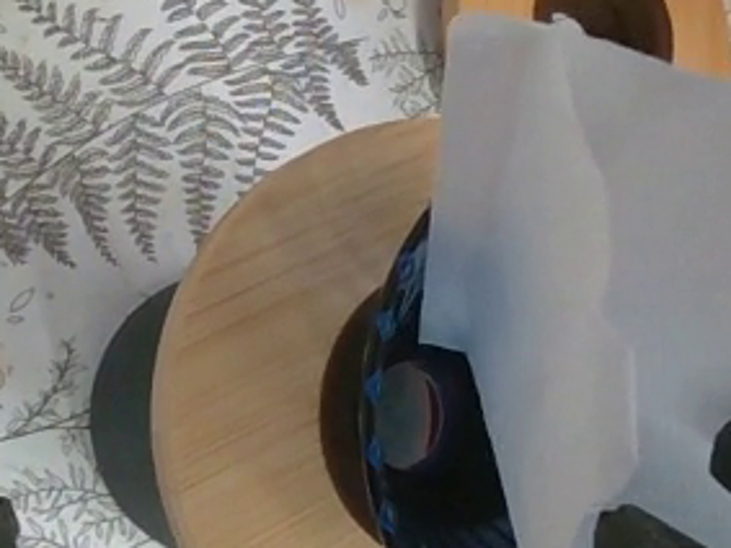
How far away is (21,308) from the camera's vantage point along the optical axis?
1.069ft

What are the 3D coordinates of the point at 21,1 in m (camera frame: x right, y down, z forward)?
(-0.103, -0.081, 0.337)

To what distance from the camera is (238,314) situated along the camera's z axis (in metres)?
0.20

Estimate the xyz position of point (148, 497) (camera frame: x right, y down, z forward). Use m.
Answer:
(-0.062, 0.064, 0.310)

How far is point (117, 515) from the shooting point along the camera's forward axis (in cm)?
33.1

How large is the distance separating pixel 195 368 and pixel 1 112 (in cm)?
16.5

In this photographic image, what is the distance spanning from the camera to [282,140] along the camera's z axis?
0.37m

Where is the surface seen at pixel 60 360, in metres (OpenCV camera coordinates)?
(-0.091, 0.026, 0.328)

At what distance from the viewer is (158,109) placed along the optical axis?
13.89 inches

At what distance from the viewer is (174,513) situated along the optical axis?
0.20m

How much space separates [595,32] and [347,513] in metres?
0.28

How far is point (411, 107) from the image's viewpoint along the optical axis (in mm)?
396

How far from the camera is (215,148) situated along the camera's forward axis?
36.0 cm

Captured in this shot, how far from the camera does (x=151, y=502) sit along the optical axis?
1.017ft

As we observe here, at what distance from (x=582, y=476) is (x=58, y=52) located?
9.86 inches
